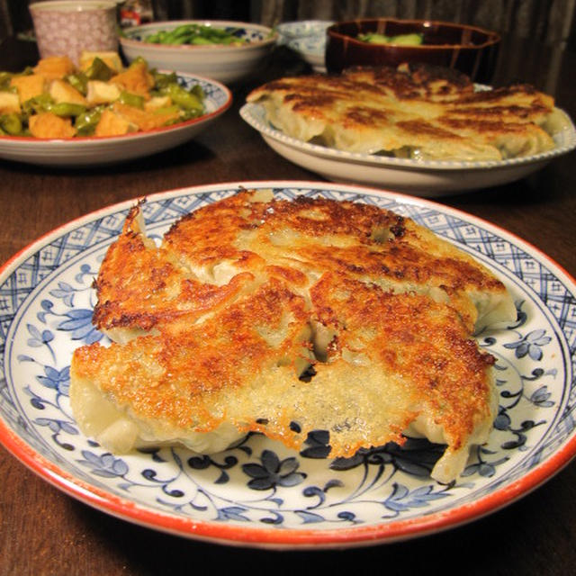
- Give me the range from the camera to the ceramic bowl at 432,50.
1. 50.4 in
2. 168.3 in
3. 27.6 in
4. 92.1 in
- 3
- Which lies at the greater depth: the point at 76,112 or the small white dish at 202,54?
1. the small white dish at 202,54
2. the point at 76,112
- 1
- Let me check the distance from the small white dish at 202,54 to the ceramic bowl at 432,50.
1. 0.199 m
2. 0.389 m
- 1
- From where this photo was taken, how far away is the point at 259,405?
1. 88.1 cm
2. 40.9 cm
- 2
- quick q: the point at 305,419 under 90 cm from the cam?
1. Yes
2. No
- 1
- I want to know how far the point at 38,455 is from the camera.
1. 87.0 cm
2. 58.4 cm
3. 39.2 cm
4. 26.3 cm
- 3
